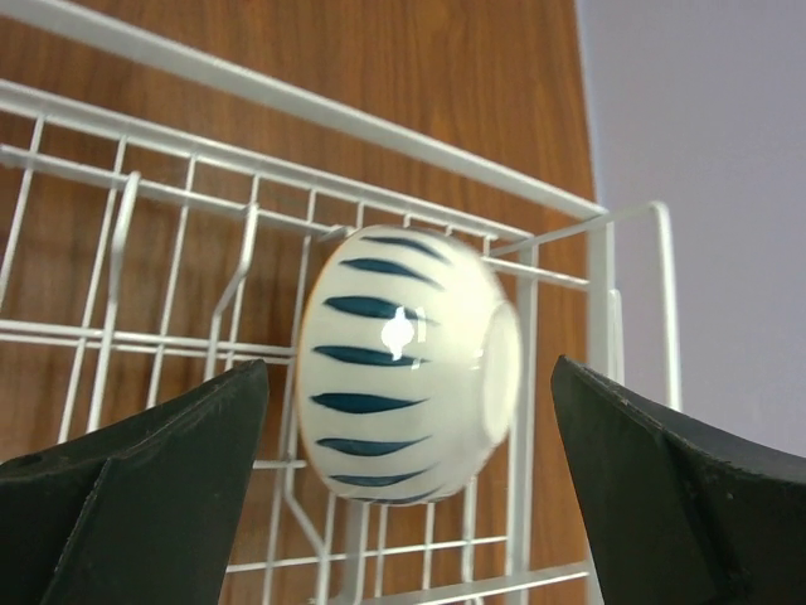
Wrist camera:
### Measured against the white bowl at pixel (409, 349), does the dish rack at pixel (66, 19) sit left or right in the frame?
left

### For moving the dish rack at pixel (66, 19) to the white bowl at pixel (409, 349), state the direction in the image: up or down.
down

